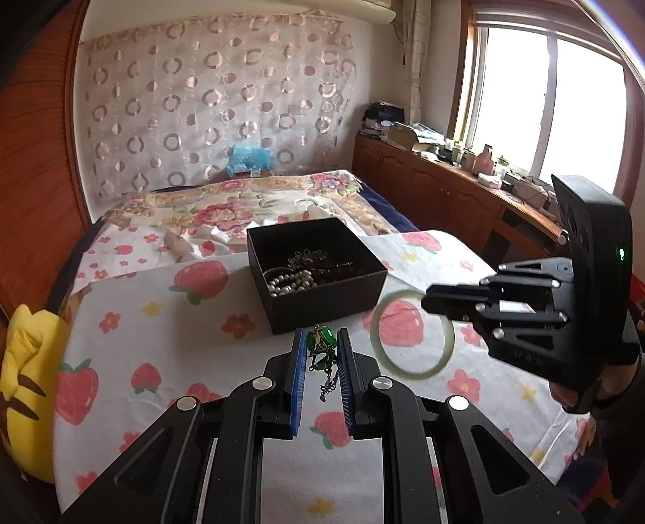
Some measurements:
In the real scene, the spot at pixel (487, 329) and the spot at pixel (148, 323) are separated by 32.2 centimetres, point to point.
The segment joining the spot at pixel (462, 175) and the spot at pixel (479, 318) has a length of 146.3 centimetres.
From the lens, the spot at pixel (208, 204) is about 108.4 centimetres away.
